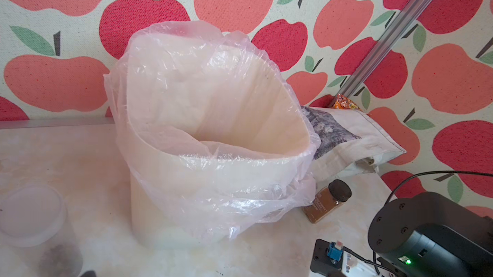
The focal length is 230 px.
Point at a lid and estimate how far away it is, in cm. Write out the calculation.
Position in the image: (29, 219)
Opposite edges: (20, 188), (41, 243)
Size in the image = √((41 - 20)² + (243 - 188)²) = 59 px
True size ≈ 5.5 cm
Depth = focal length · true size / size in the image = 230 · 5.5 / 59 = 21.4 cm
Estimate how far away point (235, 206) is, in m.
0.217
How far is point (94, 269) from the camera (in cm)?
35.5
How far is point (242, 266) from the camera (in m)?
0.420
